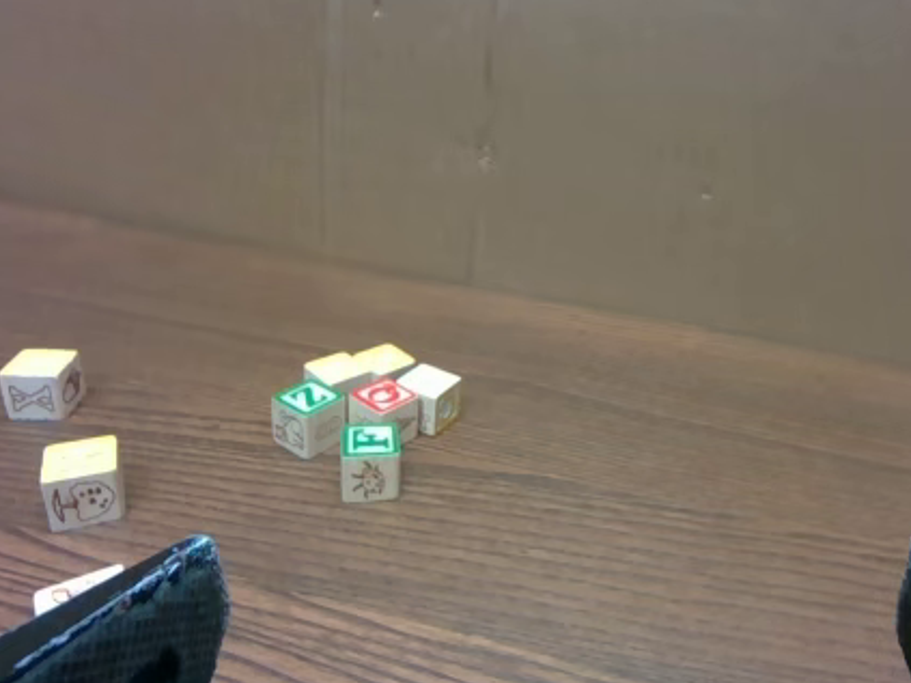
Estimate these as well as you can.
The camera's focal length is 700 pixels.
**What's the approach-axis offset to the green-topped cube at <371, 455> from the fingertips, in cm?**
23.4

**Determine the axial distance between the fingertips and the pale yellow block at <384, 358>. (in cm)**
33.7

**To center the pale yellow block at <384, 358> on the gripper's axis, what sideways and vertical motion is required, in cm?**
left 11.7, down 14.4

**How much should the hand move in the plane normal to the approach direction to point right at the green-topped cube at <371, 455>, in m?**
left 0.100, down 0.148

